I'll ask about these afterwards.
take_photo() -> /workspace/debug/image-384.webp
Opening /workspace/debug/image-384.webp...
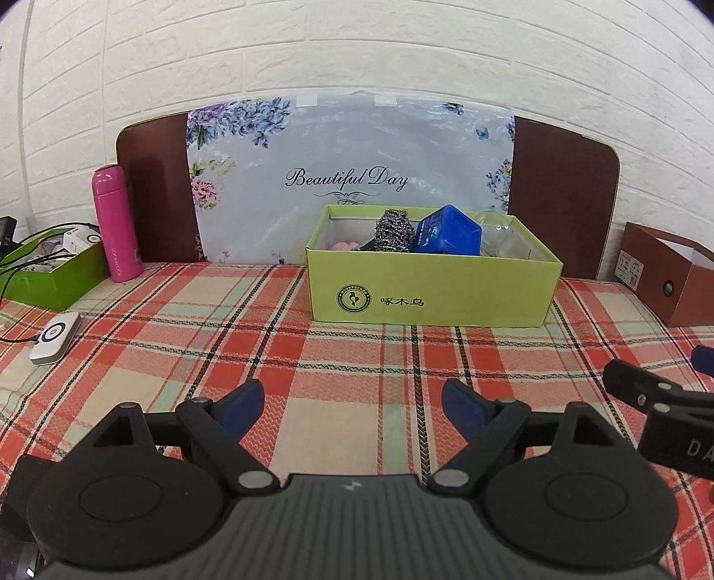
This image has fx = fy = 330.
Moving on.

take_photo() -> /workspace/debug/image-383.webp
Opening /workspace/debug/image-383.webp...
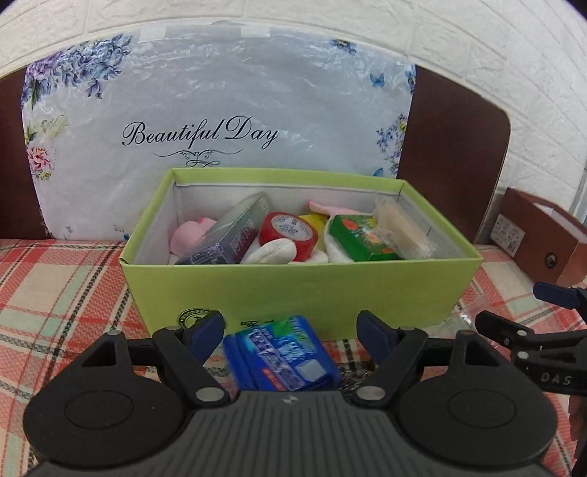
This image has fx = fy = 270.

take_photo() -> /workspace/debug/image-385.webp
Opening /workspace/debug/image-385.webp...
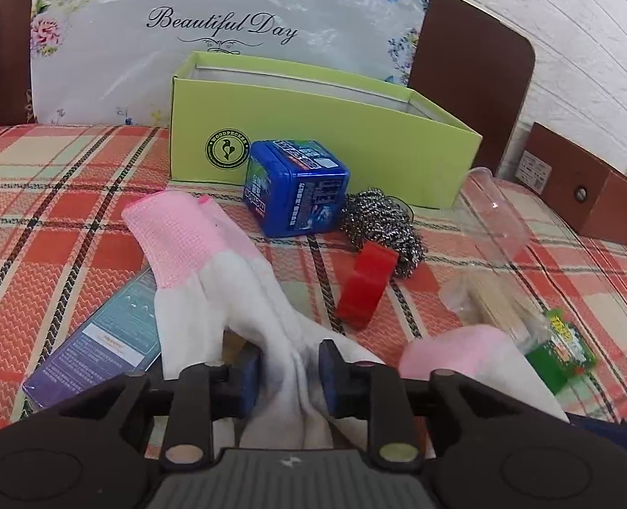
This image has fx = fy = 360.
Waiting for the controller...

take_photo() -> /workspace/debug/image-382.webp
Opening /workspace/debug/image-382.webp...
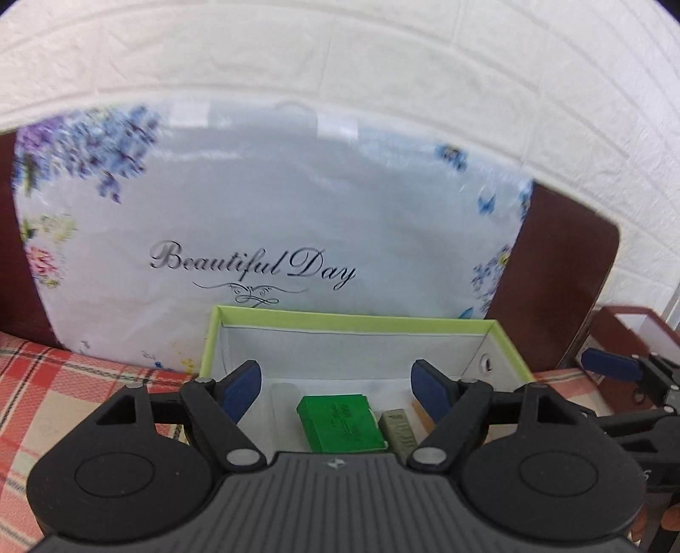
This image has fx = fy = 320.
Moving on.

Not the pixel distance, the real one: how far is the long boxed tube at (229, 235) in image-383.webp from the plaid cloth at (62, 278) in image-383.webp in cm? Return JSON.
{"result_cm": 22}
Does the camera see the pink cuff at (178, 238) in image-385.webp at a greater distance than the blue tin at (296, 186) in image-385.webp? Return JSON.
{"result": false}
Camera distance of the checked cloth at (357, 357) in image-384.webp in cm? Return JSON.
{"result_cm": 32}
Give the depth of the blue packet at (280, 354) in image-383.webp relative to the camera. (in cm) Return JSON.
{"result_cm": 15}
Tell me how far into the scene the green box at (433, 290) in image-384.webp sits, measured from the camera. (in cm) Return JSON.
{"result_cm": 33}
